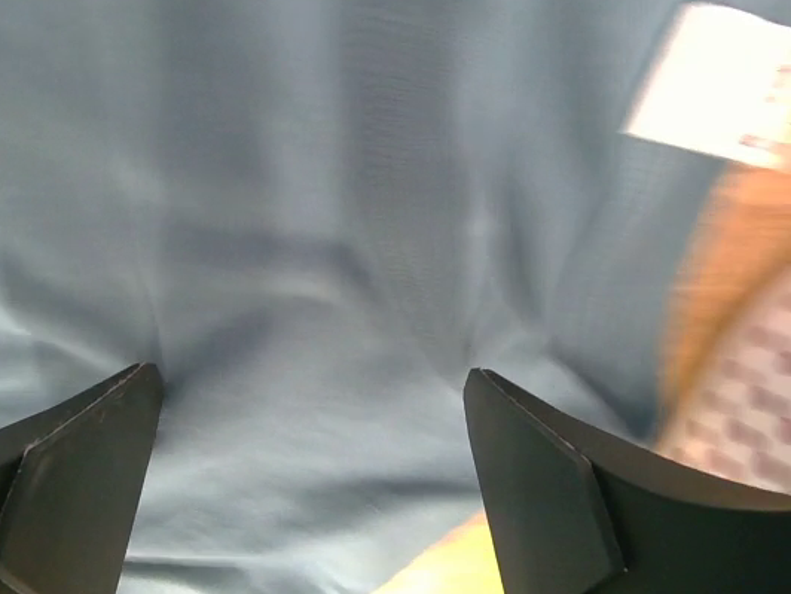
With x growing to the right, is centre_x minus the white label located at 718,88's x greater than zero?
no
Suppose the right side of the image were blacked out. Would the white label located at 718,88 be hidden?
yes
